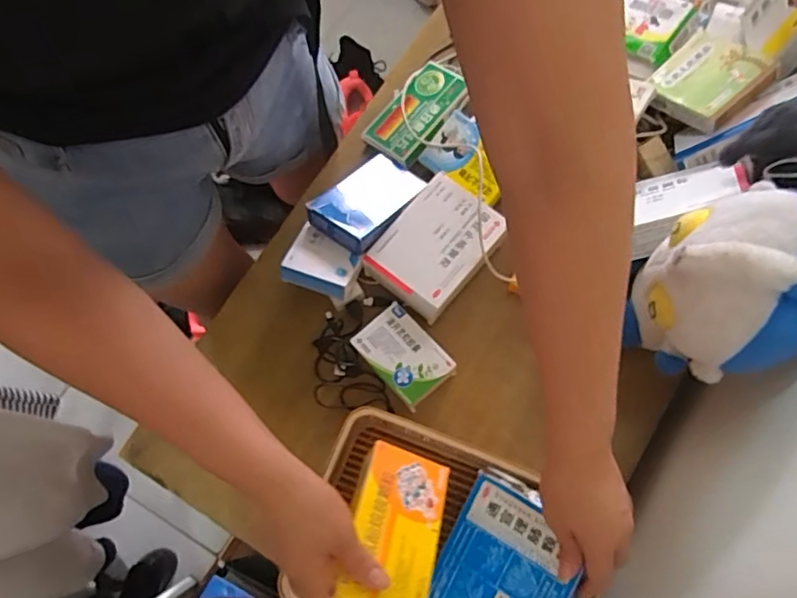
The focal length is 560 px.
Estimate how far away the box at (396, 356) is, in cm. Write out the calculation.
Opposite edges: (371, 320), (435, 390)
Actual size ≈ 10.7 cm
Size in pixels = sqrt((435 - 371)^2 + (390 - 320)^2) = 95 px
Distance = focal length * actual size / size in pixels = 560 * 10.7 / 95 = 63.1 cm
